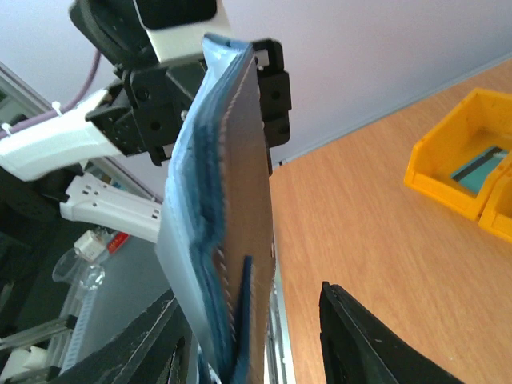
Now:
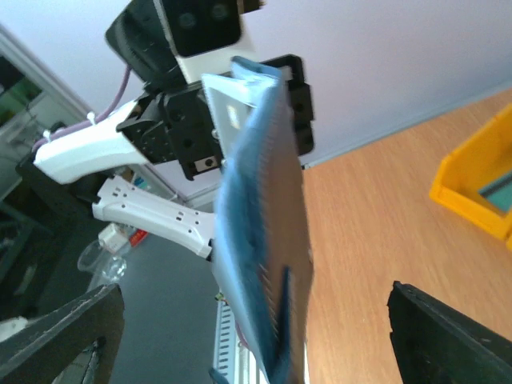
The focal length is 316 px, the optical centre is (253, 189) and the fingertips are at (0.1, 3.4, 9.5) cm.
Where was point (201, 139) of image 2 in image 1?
[169, 122]
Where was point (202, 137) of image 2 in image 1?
[170, 119]
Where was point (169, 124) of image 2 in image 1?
[135, 104]
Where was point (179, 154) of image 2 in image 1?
[145, 137]
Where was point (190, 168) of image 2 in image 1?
[157, 153]
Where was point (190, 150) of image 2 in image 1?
[158, 133]
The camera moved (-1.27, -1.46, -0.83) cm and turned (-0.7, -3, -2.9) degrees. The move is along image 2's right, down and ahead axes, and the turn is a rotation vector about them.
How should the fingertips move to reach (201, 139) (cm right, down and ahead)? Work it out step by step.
Same point in image 1: (169, 122)
Lens distortion: small
Corrected for the turn = (169, 122) rotated by (0.7, 3, 2.9) degrees = (190, 115)
Shift in y = 115 − 139 = -24 px
Pixels from centre = 115 − 189 = -74 px
Depth = (focal length × move down − pixels from centre × move ahead) / shift = (316 × (-1.46) − (-74) × (-0.83)) / (-24) = (-461.36 − 61.42) / (-24) = -522.78 / (-24) = 21.8 cm
Right of the camera = (x − centre x) × depth / focal length = (201 − 253) × 21.8 / 316 = -3.6 cm
Down from the camera = (y − centre y) × depth / focal length = (139 − 189) × 21.8 / 316 = -3.4 cm
From the fingertips = (right, down, depth) − fingertips = (-3.6, -3.4, 21.8) − (0.1, 3.4, 9.5) = (-3.7, -6.8, 12.3) cm
If I closed now, would that point be between the fingertips? no
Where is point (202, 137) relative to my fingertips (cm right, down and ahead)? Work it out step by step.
Same point in image 1: (170, 119)
Lens distortion: small
Corrected for the turn = (170, 119) rotated by (0.7, 3, 2.9) degrees = (191, 112)
Shift in y = 112 − 137 = -25 px
Pixels from centre = 112 − 189 = -77 px
Depth = (focal length × move down − pixels from centre × move ahead) / shift = (316 × (-1.46) − (-77) × (-0.83)) / (-25) = (-461.36 − 63.91) / (-25) = -525.27 / (-25) = 21.0 cm
Right of the camera = (x − centre x) × depth / focal length = (202 − 253) × 21.0 / 316 = -3.4 cm
Down from the camera = (y − centre y) × depth / focal length = (137 − 189) × 21.0 / 316 = -3.5 cm
From the fingertips = (right, down, depth) − fingertips = (-3.4, -3.5, 21.0) − (0.1, 3.4, 9.5) = (-3.5, -6.9, 11.5) cm
If I closed now, would that point be between the fingertips? no
